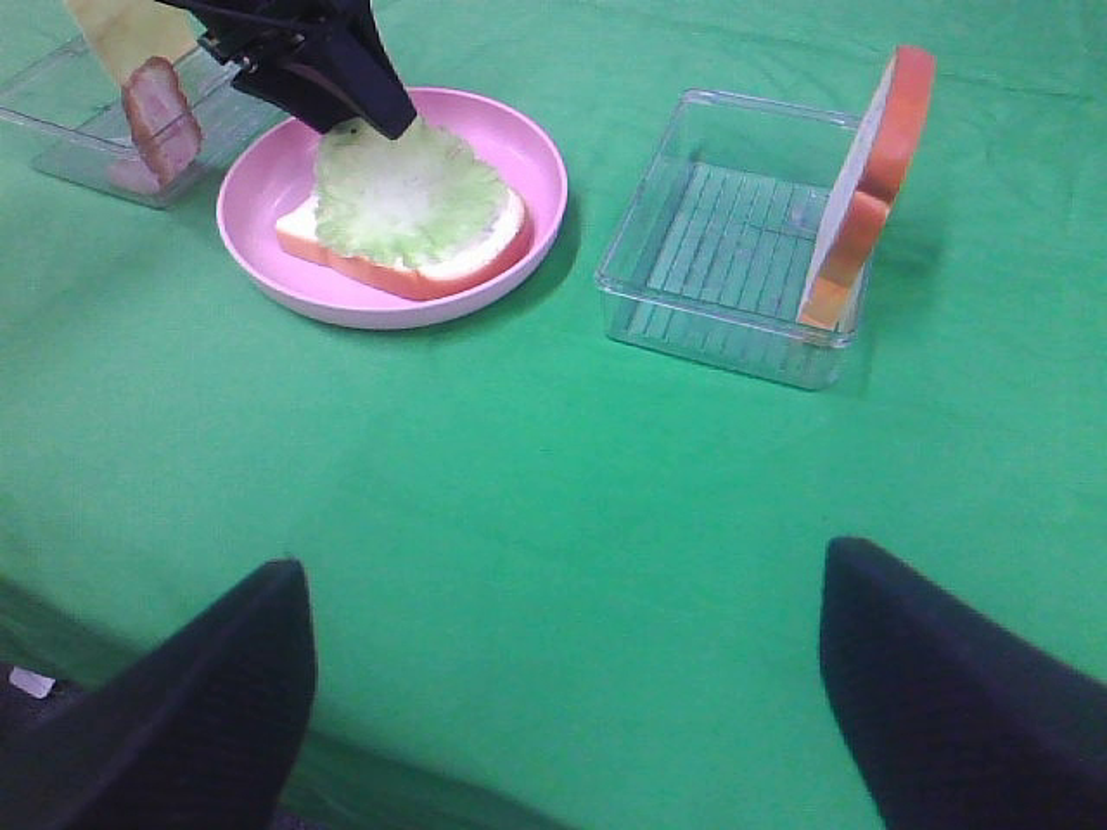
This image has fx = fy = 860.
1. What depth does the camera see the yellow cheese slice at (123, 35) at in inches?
23.3
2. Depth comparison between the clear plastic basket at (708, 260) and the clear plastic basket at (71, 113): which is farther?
clear plastic basket at (71, 113)
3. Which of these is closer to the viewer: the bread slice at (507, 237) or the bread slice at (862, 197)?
bread slice at (862, 197)
